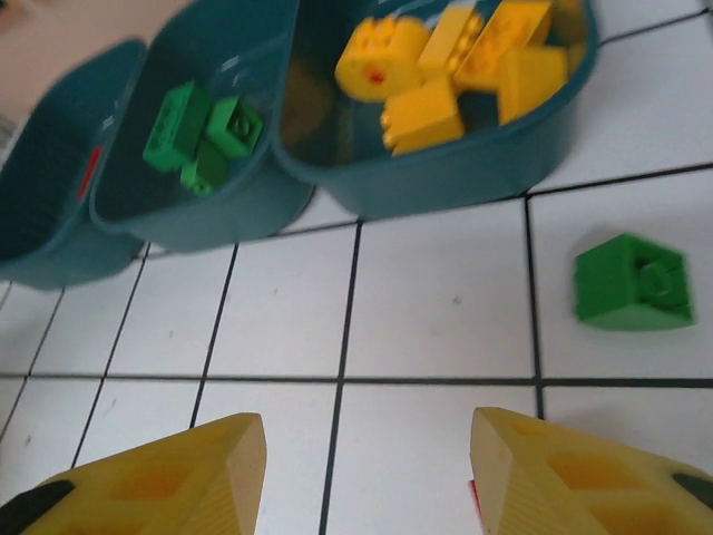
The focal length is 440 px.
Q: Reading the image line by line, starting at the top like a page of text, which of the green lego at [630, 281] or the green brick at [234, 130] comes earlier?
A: the green brick
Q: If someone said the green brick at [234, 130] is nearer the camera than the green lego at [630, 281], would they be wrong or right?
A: wrong
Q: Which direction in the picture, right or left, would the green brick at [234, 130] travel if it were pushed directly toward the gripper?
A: right
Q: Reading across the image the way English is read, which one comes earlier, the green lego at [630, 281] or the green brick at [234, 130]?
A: the green brick
